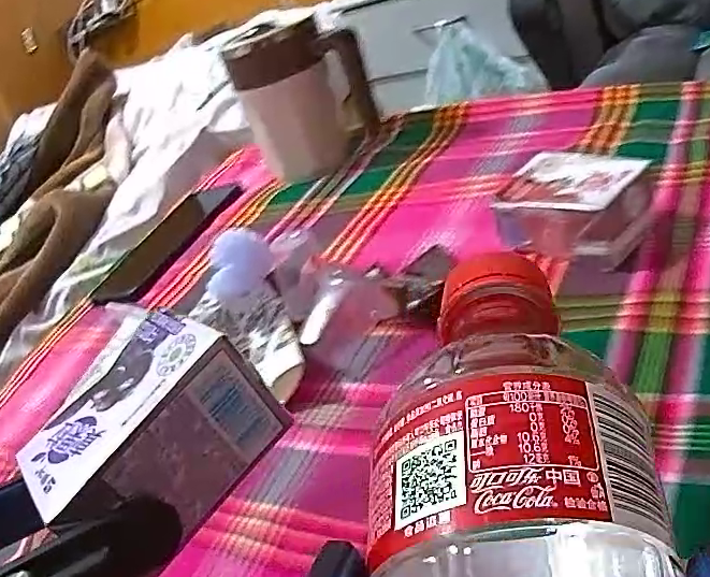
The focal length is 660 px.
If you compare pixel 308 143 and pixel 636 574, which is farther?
pixel 308 143

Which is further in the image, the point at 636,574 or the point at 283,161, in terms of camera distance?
the point at 283,161

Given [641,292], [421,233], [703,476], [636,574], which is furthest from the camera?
[421,233]

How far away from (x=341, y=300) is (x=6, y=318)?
0.500 m

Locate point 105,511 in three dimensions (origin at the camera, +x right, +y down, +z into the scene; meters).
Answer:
(-0.062, 0.050, 0.145)

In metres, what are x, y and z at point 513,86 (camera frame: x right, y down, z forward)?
(0.174, -0.240, 0.733)

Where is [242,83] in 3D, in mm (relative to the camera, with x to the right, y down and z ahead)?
(-76, -131, 407)

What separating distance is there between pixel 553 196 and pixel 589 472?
0.165m

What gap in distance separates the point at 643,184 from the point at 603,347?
2.94 inches

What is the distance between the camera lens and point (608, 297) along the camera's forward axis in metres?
0.222

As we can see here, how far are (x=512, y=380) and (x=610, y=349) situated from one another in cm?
10.2

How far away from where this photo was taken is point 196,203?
0.488 meters

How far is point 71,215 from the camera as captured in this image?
70.4 cm

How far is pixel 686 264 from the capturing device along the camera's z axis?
0.220 m

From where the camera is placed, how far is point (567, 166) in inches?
10.26

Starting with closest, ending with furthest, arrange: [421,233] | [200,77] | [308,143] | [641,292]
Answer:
[641,292]
[421,233]
[308,143]
[200,77]

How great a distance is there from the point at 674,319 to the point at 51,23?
175.2 centimetres

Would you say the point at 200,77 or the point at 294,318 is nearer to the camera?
the point at 294,318

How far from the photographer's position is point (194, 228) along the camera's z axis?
0.442 m

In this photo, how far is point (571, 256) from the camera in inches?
9.56

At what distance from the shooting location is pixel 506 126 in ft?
1.261

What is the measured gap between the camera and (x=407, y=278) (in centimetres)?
26.7

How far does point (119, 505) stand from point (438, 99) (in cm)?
72.3
